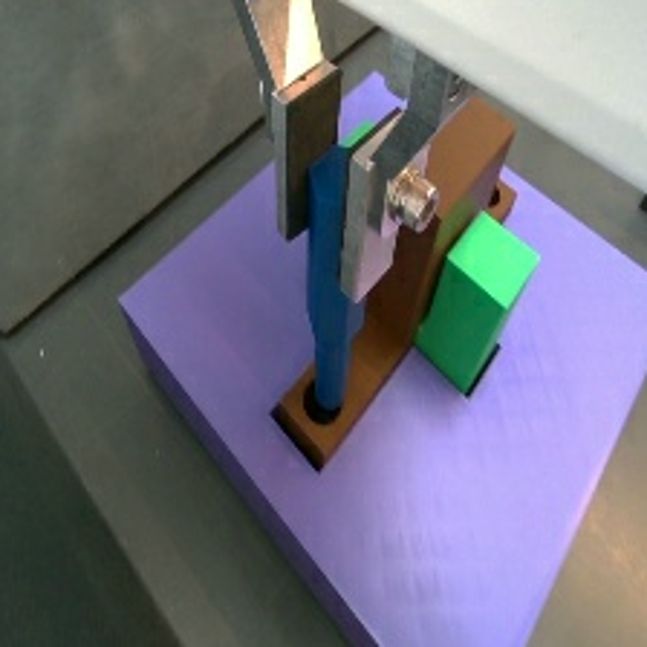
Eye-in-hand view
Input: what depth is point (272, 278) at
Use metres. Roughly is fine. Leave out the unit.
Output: 0.26
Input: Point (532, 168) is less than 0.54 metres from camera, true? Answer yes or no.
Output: Yes
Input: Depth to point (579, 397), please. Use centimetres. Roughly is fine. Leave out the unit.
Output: 24
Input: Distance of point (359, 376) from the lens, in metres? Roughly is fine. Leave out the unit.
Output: 0.22
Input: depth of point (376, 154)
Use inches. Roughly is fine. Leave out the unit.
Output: 4
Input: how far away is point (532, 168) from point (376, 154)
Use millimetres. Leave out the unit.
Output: 332
